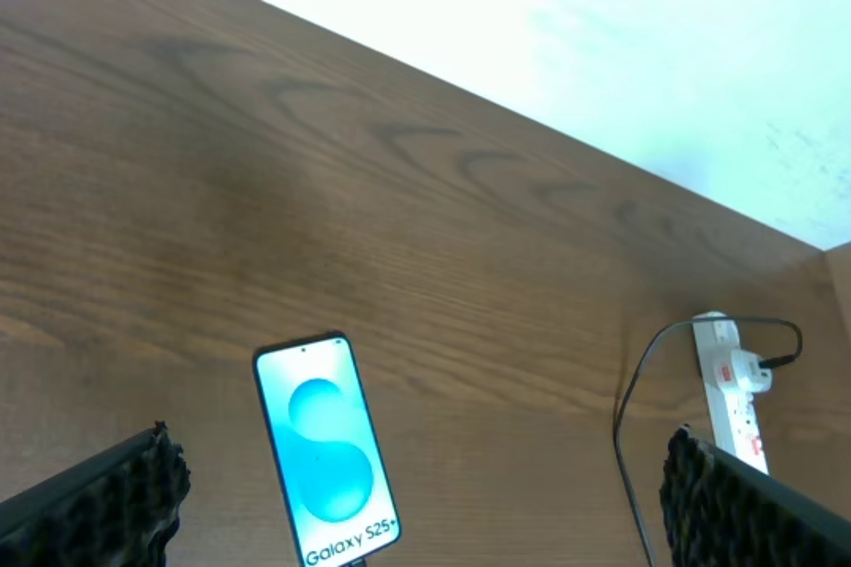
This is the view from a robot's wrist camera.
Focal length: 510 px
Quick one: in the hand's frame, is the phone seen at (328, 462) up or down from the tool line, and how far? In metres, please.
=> Down 0.204 metres.
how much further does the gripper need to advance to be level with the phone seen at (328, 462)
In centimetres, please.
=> 20.2 centimetres.
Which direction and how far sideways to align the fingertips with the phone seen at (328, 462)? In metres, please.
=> Left 0.072 metres.
